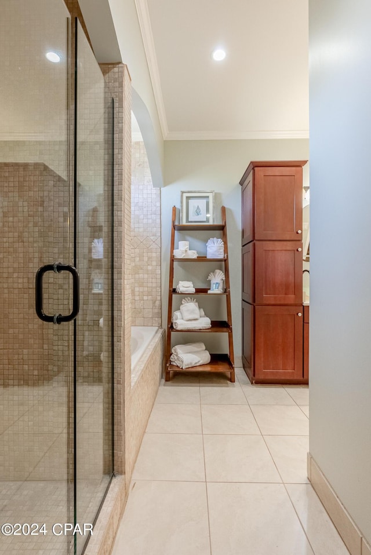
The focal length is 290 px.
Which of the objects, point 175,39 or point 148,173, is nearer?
point 175,39

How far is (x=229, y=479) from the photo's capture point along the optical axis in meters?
1.47

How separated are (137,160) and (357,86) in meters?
2.59

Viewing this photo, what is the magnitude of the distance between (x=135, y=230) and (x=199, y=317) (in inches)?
47.8

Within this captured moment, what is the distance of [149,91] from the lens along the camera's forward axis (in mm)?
2166

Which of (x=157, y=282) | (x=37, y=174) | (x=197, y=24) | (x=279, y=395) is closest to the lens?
(x=37, y=174)

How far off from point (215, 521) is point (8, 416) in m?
0.94

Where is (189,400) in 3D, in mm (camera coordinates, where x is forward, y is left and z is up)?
(2406, -36, -1018)

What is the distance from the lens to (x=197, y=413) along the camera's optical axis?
85.4 inches

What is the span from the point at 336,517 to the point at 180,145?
330 cm

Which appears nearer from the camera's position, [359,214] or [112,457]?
[359,214]

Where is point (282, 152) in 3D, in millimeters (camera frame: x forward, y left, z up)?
(3244, -1087, 1398)

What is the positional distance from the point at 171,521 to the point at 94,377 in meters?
0.69

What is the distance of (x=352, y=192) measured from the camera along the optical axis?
107 cm

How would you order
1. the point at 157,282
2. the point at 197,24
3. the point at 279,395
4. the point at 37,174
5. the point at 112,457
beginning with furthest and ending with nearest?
the point at 157,282, the point at 279,395, the point at 197,24, the point at 112,457, the point at 37,174

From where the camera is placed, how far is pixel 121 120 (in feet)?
4.40

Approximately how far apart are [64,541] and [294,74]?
10.1 ft

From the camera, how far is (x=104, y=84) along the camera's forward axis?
126 centimetres

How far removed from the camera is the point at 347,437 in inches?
42.9

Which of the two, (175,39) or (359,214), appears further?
(175,39)

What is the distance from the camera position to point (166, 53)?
208 centimetres

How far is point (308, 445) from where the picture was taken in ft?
5.90

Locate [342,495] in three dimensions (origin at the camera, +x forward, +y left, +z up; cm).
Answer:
(113, -61, -85)
